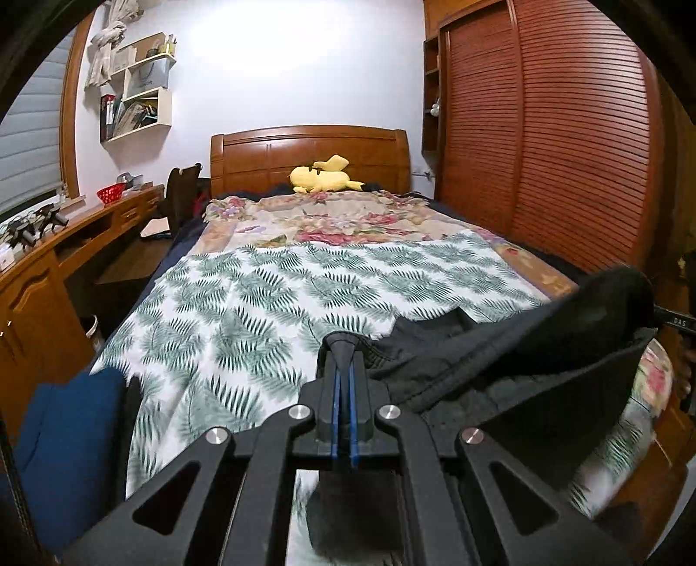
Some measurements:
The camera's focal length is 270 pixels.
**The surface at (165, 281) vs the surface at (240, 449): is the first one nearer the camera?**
no

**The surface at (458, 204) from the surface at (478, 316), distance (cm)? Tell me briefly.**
roughly 117.6 centimetres

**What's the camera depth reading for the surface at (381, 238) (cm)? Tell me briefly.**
Close to 105.4 centimetres.

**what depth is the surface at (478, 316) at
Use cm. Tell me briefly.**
Somewhere near 58.6 centimetres.

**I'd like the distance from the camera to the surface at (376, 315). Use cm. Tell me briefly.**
The depth is 59.8 centimetres.

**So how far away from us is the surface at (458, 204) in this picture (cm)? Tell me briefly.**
Around 152.0 centimetres.

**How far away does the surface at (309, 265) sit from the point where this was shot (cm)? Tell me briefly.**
Looks like 81.1 centimetres.

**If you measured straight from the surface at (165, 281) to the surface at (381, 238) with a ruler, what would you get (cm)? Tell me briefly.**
Best guess: 81.8 centimetres.

